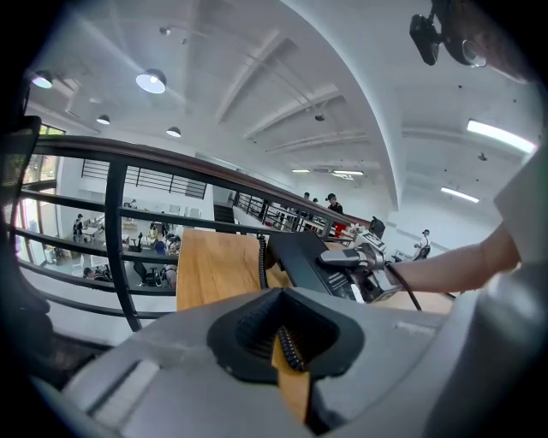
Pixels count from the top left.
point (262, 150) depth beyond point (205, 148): 1.43 meters
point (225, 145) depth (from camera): 5.42 meters
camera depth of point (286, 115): 3.25 meters
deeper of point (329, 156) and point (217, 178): point (329, 156)
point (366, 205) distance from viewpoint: 4.71 meters
